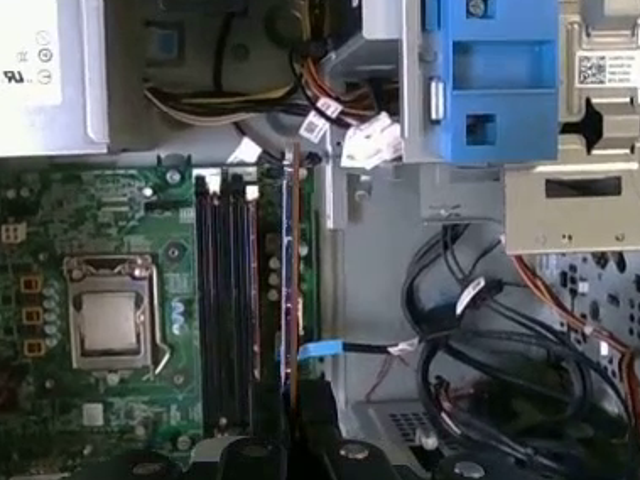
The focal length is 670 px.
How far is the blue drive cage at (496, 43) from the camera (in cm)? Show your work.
Real span ~ 4.3 cm
Endpoints: (433, 43), (558, 43)
Apparent span = 558 - 433 = 125 px
Distance from the camera = focal length * real span / apparent span = 670 * 4.3 / 125 = 23.0 cm
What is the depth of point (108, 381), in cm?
38.7
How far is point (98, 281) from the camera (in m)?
0.382
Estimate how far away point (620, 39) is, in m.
0.239
